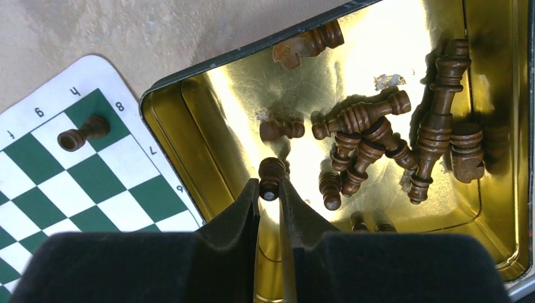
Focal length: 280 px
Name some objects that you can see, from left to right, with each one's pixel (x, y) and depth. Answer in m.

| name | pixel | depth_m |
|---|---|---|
| green white chessboard | [122, 180] | 0.219 |
| gold metal tin | [215, 126] | 0.187 |

